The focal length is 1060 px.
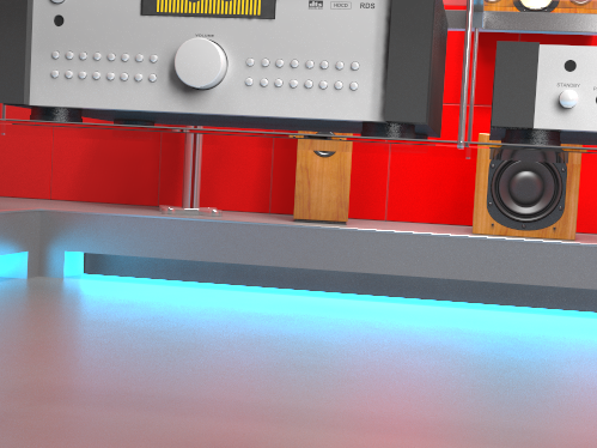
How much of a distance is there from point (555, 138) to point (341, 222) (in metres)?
2.96

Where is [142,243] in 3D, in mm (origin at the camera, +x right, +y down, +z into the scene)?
(-564, 72, 3839)

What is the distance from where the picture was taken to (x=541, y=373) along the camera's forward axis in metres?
2.50

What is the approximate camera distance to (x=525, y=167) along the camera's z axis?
12.4 ft

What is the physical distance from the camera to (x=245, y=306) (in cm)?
341

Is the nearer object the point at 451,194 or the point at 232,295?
the point at 232,295

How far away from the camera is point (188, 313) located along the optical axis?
3.17m

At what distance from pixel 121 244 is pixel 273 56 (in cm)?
292

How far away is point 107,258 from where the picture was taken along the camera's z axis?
4077mm

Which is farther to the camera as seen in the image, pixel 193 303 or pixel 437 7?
pixel 193 303

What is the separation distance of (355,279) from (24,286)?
1187 millimetres

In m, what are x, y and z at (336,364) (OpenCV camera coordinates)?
(0.09, 0.33, 2.46)

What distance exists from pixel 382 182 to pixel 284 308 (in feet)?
4.01

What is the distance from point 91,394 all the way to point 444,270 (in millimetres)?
1887

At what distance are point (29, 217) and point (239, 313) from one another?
3.34 feet

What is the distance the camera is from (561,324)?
3.40 meters

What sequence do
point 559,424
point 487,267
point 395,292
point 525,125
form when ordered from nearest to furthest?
1. point 525,125
2. point 559,424
3. point 487,267
4. point 395,292

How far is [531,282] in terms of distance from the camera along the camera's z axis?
361 cm

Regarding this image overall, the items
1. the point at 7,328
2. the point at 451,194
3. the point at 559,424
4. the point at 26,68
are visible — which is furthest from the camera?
the point at 451,194

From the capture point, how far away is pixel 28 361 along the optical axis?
2296 millimetres

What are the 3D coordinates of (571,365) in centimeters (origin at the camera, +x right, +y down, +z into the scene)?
(68, 35, 263)

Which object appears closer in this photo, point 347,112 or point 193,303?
point 347,112

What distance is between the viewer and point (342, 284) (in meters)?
3.92
